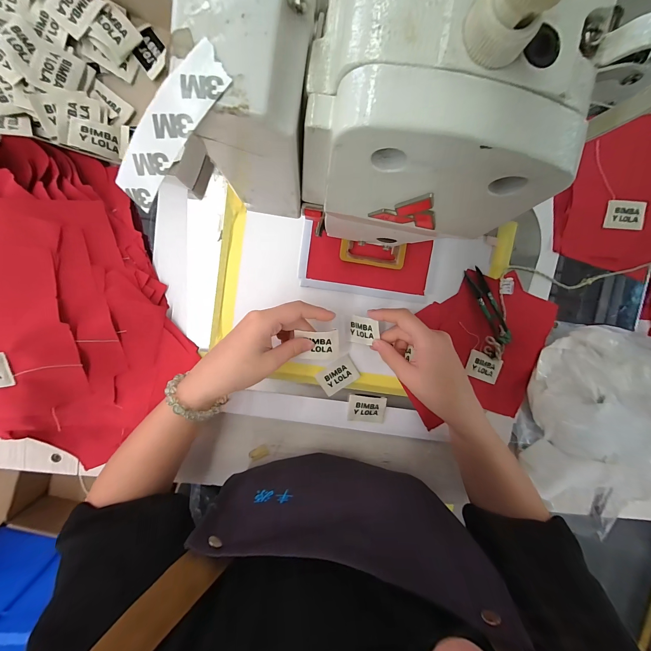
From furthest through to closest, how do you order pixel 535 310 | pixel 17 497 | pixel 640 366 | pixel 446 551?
pixel 17 497
pixel 535 310
pixel 640 366
pixel 446 551

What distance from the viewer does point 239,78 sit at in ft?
0.307

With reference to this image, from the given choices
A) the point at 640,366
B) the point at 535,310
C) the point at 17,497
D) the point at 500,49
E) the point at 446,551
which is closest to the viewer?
the point at 500,49

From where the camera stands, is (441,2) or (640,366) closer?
(441,2)

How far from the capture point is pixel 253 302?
1.130 ft

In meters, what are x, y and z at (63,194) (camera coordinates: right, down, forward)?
(-0.269, -0.135, 0.287)

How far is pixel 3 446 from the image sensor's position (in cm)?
35.5

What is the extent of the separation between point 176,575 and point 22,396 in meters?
0.238

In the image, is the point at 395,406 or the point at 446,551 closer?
the point at 446,551

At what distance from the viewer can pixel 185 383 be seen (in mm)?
267

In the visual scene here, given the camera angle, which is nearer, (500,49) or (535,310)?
(500,49)

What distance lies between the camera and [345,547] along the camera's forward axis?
0.232 meters

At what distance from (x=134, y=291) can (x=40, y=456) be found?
260 millimetres

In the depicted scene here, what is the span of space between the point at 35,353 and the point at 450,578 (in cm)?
42.5

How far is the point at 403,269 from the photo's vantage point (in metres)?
0.351

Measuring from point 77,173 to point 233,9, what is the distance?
1.065 ft

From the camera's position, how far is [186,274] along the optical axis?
33.7cm

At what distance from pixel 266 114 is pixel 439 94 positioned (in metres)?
0.057

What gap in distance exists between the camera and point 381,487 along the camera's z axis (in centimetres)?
32.9

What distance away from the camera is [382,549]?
0.782 feet

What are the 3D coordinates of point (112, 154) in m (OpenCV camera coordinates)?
(-0.232, -0.186, 0.304)

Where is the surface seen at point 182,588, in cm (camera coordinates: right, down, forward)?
(-10.3, 18.9, 20.1)

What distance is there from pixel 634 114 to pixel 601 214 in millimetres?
342
